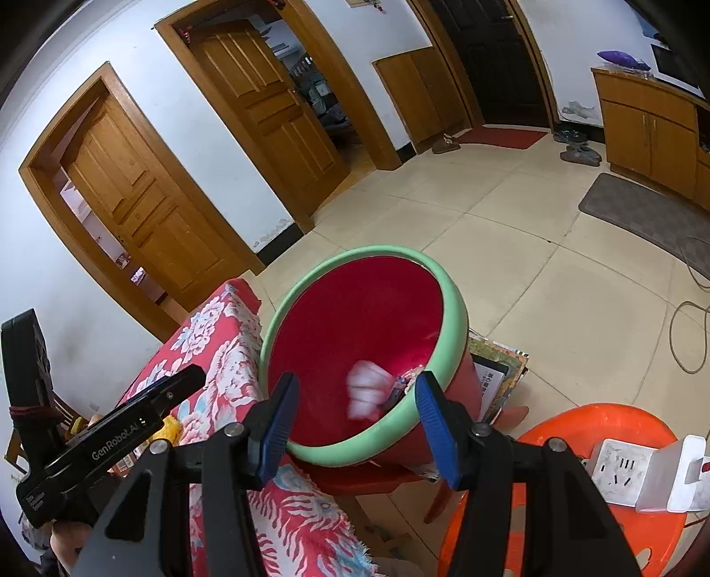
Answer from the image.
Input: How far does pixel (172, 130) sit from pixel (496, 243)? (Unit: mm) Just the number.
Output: 1857
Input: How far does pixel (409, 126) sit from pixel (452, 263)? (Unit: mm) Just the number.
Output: 1518
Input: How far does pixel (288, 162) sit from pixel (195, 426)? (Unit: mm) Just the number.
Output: 2066
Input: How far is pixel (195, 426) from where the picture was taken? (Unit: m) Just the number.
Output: 0.244
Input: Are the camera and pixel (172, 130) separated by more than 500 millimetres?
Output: Yes
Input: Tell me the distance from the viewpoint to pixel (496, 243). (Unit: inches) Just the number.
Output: 37.5
